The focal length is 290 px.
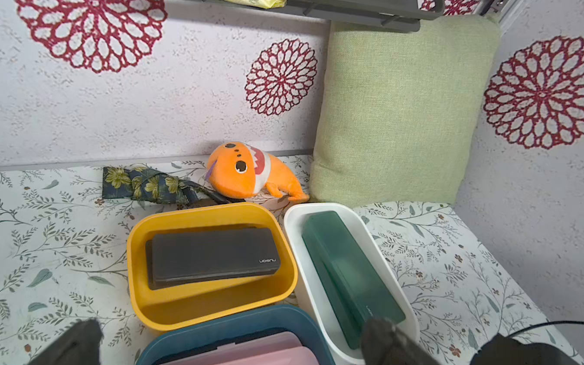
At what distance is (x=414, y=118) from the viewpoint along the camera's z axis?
0.60 meters

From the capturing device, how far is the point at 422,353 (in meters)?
0.08

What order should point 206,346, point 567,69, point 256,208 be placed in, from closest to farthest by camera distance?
1. point 206,346
2. point 256,208
3. point 567,69

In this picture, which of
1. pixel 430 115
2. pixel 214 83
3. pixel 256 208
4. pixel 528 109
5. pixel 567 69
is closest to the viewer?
pixel 256 208

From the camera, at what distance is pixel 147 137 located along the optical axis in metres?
0.55

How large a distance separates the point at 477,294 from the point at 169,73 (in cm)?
70.7

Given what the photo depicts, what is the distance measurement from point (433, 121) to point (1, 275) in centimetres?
76.2

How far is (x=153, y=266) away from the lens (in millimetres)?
387

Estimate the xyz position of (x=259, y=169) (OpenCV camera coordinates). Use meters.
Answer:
(-0.067, -0.024, 0.541)

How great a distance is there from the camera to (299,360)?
0.38m

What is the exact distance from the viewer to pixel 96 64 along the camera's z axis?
423 millimetres

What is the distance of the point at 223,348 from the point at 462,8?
799mm

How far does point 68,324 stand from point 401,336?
0.44 meters

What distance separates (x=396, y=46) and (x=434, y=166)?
26.1 centimetres

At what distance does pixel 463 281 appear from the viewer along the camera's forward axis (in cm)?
65.4

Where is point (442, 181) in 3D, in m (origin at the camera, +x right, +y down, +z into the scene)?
(0.325, -0.004, 0.723)

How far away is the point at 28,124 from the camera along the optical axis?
1.409ft

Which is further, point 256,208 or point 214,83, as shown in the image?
point 214,83

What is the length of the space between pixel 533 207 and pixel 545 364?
56.0 cm

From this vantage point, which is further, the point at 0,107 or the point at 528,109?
the point at 528,109

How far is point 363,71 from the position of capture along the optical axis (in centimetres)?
54.6

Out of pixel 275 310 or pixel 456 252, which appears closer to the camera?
pixel 275 310

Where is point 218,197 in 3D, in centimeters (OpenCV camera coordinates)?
(-13.8, 2.4, 51.5)
